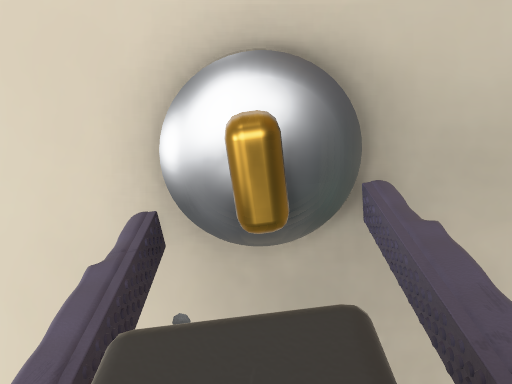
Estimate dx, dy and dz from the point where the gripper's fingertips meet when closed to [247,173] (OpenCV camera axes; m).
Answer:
(-0.005, -0.016, -0.009)

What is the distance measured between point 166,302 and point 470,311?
0.176m

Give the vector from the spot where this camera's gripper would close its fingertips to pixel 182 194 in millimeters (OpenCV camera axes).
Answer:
(-35, -8, 19)

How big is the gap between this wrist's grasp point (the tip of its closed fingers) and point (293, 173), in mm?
27

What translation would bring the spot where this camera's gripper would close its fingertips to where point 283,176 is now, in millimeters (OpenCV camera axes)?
(9, -15, -4)

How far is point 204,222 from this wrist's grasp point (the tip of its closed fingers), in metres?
0.036

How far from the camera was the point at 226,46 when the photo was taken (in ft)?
0.610

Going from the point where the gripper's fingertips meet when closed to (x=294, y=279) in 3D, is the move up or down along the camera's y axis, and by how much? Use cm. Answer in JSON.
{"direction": "down", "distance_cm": 3.9}

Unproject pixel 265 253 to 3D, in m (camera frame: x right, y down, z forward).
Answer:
(0.005, 0.033, 0.224)

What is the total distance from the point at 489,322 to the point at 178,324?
0.222 feet

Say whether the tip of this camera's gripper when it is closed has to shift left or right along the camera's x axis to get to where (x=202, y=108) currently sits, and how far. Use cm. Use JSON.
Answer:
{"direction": "left", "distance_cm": 2.4}

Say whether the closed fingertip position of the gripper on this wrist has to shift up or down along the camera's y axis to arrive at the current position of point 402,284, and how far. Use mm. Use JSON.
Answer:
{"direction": "down", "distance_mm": 18}

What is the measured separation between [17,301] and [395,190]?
205mm

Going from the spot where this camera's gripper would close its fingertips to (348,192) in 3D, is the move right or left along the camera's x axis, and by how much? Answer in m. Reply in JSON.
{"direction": "right", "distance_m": 0.041}

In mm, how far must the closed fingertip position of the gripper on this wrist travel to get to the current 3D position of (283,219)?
9

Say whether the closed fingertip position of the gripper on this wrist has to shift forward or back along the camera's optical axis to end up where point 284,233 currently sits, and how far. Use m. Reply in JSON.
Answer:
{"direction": "forward", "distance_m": 0.027}

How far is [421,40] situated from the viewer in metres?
0.189

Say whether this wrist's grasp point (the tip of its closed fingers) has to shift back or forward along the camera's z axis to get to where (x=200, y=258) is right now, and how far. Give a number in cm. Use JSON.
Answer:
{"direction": "forward", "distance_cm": 5.5}

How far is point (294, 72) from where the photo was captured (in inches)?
6.70

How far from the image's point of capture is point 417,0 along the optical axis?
18.3 centimetres
